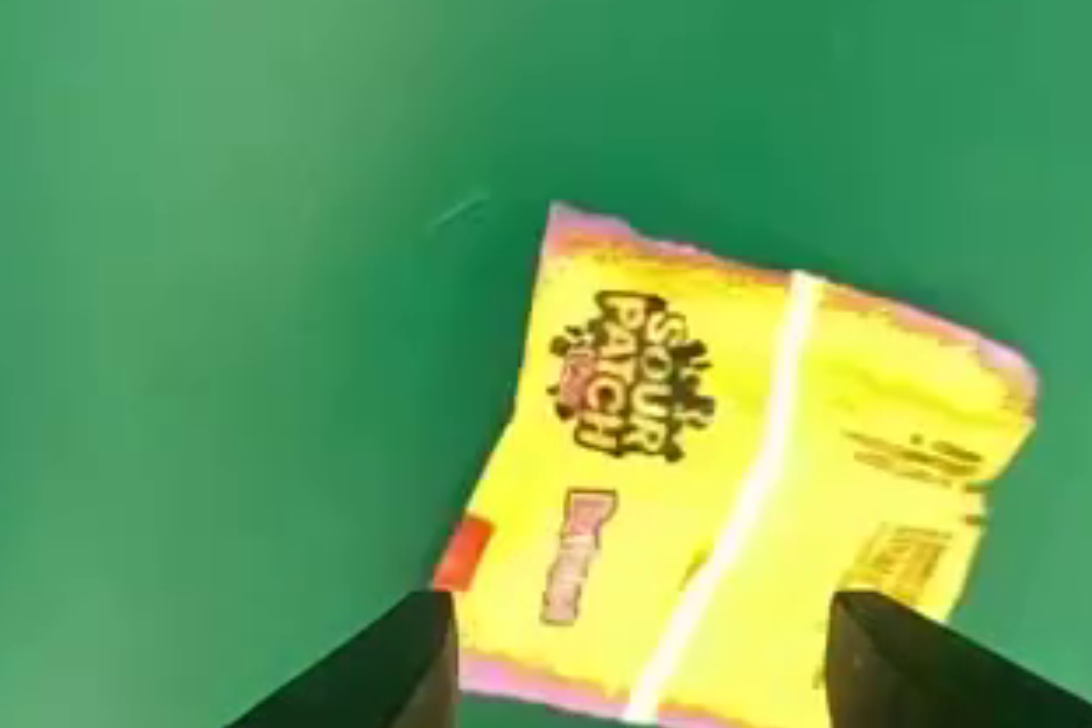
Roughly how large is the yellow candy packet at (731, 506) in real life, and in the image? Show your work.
Real span ~ 7.0 cm
Edges: (663, 721), (806, 274)
Span in pixels = sqrt((806 - 663)**2 + (721 - 274)**2) = 469 px
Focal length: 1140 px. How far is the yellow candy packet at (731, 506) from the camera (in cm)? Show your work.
Depth = focal length * real span / span in pixels = 1140 * 7.0 / 469 = 17.0 cm
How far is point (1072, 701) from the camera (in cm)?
8.0
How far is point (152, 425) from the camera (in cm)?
16.8
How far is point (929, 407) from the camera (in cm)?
16.2
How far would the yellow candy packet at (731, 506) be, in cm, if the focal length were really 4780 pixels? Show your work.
Depth = focal length * real span / span in pixels = 4780 * 7.0 / 469 = 71.3 cm
